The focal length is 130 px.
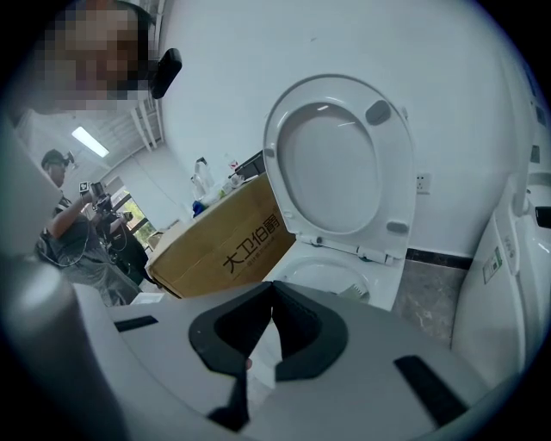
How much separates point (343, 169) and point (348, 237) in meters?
0.170

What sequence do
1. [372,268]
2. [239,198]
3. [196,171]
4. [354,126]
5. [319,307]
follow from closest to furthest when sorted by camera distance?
[319,307], [354,126], [372,268], [239,198], [196,171]

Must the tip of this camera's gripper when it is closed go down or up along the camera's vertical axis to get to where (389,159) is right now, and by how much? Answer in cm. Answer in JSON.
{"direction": "up", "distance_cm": 14.4}

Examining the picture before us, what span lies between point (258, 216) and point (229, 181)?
298 mm

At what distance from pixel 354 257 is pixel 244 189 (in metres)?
0.472

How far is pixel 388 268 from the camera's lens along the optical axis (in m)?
0.254

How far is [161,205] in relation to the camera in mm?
2440

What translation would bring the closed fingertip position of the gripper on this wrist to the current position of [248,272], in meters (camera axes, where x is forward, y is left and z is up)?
(0.473, 0.132, -0.201)

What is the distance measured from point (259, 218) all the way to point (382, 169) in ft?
1.645

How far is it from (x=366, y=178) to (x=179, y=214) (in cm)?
87.2

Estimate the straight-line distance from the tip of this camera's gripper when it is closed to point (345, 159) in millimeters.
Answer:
244

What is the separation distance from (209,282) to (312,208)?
1.617ft

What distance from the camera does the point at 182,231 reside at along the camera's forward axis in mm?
441

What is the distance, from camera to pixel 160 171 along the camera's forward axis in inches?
92.43

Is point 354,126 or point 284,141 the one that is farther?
point 284,141

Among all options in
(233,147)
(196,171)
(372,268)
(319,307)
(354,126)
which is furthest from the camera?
(196,171)

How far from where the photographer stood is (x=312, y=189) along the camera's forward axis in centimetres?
32.1

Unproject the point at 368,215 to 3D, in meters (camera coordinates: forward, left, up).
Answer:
(0.236, -0.186, 0.006)

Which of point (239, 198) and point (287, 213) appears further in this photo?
point (239, 198)

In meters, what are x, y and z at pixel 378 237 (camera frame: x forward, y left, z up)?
(0.240, -0.216, -0.040)

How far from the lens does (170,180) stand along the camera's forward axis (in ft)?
8.198

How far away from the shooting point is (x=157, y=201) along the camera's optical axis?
2.391 m

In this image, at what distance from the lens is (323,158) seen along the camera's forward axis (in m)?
0.255

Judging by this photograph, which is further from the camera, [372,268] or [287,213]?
[287,213]

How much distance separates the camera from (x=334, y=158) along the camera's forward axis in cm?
23.8

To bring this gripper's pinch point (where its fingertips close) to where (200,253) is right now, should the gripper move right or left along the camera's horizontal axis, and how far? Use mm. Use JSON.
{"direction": "left", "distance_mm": 288}

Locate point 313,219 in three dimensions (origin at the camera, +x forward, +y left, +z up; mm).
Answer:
(365, -103, -2)
